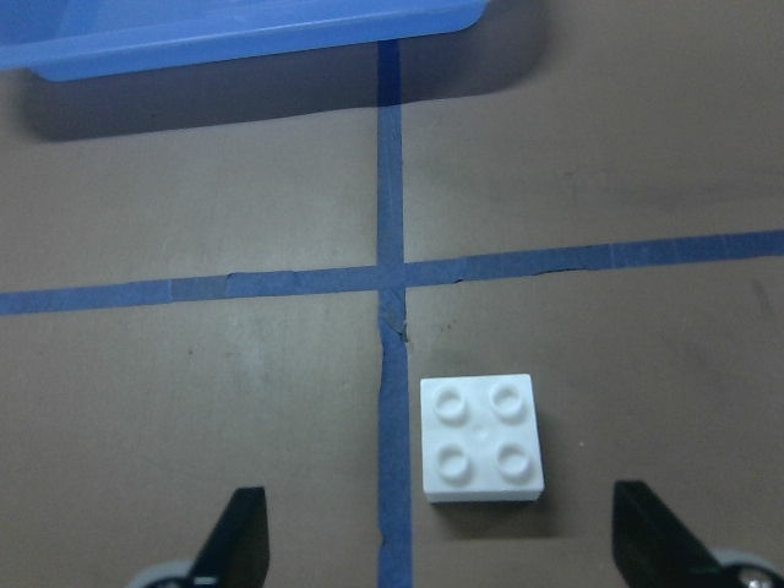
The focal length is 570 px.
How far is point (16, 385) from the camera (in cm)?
20.9
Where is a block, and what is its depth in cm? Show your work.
Pixel: (480, 437)
Edges: (479, 376), (484, 499)
Apparent size = sqrt((484 - 479)**2 + (499 - 376)**2) = 123 px
Actual size ~ 3.4 cm
Depth = focal length * actual size / apparent size = 570 * 3.4 / 123 = 15.8 cm
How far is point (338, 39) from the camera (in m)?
0.250
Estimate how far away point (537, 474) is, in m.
0.151
